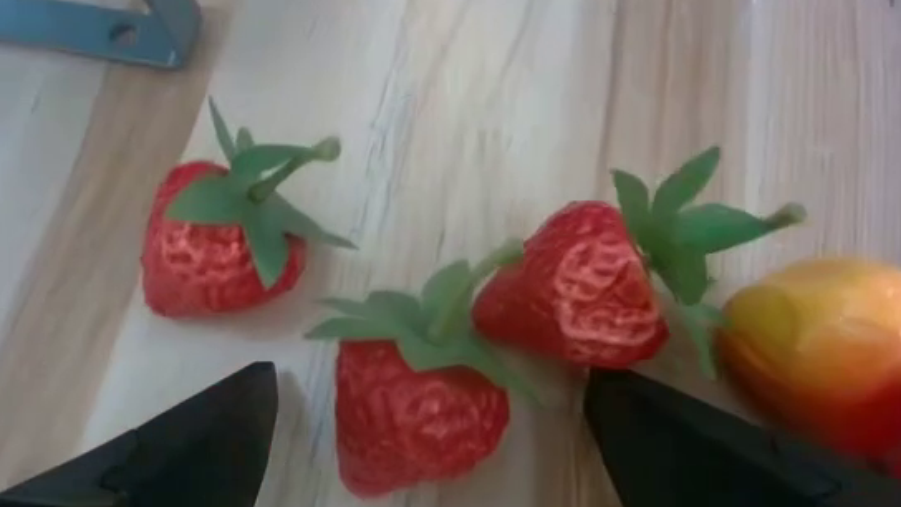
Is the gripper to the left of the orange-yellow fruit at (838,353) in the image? Yes.
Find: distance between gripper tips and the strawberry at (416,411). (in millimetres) Approximately 25 millimetres.
